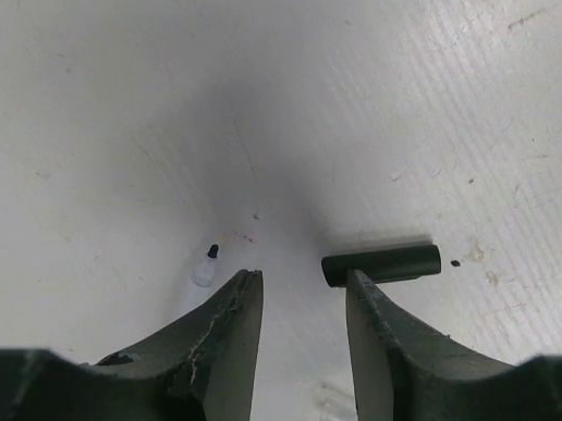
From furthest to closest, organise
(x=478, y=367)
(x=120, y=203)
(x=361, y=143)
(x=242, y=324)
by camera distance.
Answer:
1. (x=120, y=203)
2. (x=361, y=143)
3. (x=242, y=324)
4. (x=478, y=367)

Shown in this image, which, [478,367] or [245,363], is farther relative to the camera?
[245,363]

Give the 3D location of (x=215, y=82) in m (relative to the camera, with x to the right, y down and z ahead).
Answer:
(-0.022, -0.042, 0.143)

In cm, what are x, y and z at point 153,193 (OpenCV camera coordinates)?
(-4.7, -0.6, 16.1)

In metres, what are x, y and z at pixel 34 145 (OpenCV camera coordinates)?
(-0.090, -0.024, 0.160)

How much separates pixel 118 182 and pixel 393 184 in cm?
10.0

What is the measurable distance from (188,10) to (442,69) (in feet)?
0.27

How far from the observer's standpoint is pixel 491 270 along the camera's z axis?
0.15m

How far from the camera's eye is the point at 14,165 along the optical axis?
6.47 inches

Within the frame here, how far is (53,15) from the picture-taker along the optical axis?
14.3cm

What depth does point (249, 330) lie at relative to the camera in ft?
0.40

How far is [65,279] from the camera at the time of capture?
181 millimetres

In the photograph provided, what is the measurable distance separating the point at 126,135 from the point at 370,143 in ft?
0.28

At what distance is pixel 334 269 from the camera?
0.519ft

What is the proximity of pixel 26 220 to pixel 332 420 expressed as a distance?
0.15 metres

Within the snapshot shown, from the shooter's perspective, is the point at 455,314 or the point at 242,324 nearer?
the point at 242,324

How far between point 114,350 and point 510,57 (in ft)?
0.63

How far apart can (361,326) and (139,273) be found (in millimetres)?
102

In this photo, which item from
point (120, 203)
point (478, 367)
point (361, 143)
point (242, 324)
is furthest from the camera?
point (120, 203)

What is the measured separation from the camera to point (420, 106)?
0.14 meters

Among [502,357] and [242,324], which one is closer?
[242,324]

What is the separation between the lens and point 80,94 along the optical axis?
0.15 m

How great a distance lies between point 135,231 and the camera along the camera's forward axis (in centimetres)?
16.8
